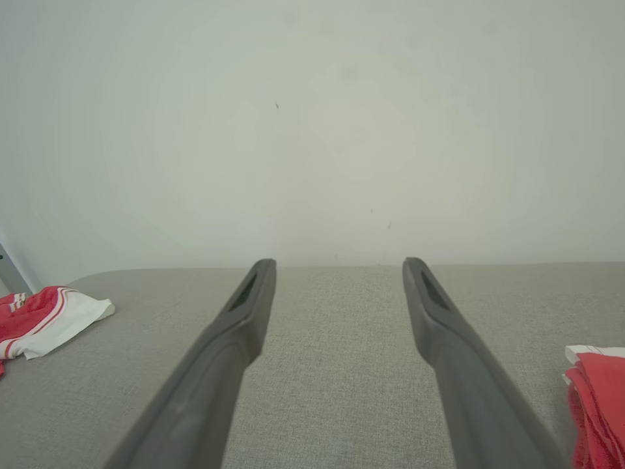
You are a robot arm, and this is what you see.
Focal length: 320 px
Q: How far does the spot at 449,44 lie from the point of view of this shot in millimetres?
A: The spot at 449,44 is at a depth of 447 millimeters.
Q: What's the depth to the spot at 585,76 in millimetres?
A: The z-distance from the camera to the spot at 585,76 is 408 millimeters.
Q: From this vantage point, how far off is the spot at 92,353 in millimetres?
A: The spot at 92,353 has a depth from the camera of 382 millimeters.
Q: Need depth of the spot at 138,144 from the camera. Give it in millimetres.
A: The spot at 138,144 has a depth from the camera of 676 millimeters.
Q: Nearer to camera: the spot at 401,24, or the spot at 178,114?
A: In the comparison between the spot at 401,24 and the spot at 178,114, the closer to the camera is the spot at 401,24.
